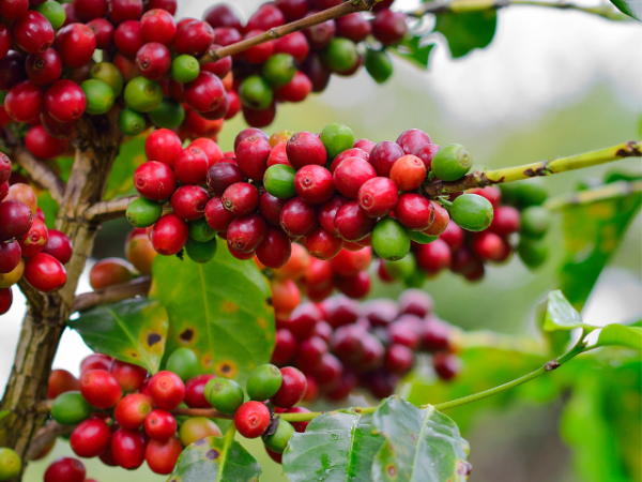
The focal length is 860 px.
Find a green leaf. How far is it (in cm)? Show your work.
Location: (217, 312)
Endpoints: (165, 256), (262, 363)
Size in pixels = √((262 - 165)² + (363 - 256)²) = 144 px
Physical size ≈ 5.8 cm
Distance = focal length × physical size / size in pixels = 860 × 5.8 / 144 = 34.6 cm
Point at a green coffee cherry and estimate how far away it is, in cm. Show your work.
Location: (472, 212)
Endpoints: (453, 206), (491, 219)
Size in pixels = √((491 - 453)² + (219 - 206)²) = 40 px
Physical size ≈ 1.2 cm
Distance = focal length × physical size / size in pixels = 860 × 1.2 / 40 = 25.8 cm
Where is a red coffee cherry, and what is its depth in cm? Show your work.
Location: (75, 44)
Endpoints: (75, 68), (76, 24)
Size in pixels = √((76 - 75)² + (68 - 24)²) = 44 px
Physical size ≈ 1.5 cm
Distance = focal length × physical size / size in pixels = 860 × 1.5 / 44 = 29.3 cm
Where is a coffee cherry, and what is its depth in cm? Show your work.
Location: (197, 430)
Endpoints: (179, 434), (217, 425)
Size in pixels = √((217 - 179)² + (434 - 425)²) = 39 px
Physical size ≈ 1.4 cm
Distance = focal length × physical size / size in pixels = 860 × 1.4 / 39 = 30.9 cm
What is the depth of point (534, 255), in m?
0.419
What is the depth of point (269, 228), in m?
0.283
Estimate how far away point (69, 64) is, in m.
0.297
